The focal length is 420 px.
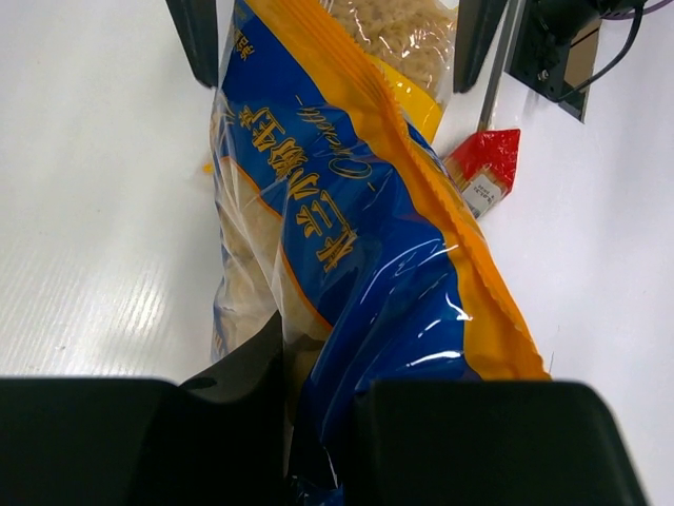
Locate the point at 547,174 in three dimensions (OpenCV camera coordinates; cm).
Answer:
(24.3, -9.5, 47.5)

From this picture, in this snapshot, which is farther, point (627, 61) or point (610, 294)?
point (627, 61)

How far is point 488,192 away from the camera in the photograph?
0.394m

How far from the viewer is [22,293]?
29.2cm

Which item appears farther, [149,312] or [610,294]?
[610,294]

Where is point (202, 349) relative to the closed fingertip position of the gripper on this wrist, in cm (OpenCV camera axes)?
(-10.2, 5.8, 18.2)

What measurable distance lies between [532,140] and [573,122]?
75 mm

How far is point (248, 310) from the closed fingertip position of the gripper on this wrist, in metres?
0.026

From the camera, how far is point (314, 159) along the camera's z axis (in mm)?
112

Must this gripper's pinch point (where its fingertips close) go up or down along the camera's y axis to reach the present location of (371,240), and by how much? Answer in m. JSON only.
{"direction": "up", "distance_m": 0.020}

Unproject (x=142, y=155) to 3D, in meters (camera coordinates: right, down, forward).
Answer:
(-0.155, -0.081, 0.328)

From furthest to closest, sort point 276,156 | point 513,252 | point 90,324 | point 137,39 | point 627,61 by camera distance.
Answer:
1. point 627,61
2. point 513,252
3. point 137,39
4. point 90,324
5. point 276,156

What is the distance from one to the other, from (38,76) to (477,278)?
36.4 cm

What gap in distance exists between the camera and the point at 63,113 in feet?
1.018

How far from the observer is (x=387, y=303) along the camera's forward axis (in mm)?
84

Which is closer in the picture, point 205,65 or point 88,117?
point 205,65

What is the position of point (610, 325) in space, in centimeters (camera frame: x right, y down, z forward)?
(32.9, 8.2, 49.3)

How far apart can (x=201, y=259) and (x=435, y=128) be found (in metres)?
0.238

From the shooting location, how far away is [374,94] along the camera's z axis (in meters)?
0.118

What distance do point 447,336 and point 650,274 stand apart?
0.585 meters

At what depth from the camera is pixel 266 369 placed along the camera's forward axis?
0.272 ft

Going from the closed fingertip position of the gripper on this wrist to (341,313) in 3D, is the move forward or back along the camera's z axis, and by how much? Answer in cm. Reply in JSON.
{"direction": "back", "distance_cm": 6.3}

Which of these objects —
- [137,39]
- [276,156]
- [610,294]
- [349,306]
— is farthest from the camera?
[610,294]

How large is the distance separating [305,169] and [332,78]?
1.33 inches

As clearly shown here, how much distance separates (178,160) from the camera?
0.337 m

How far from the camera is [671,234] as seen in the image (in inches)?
21.52

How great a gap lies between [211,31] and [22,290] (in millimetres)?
257
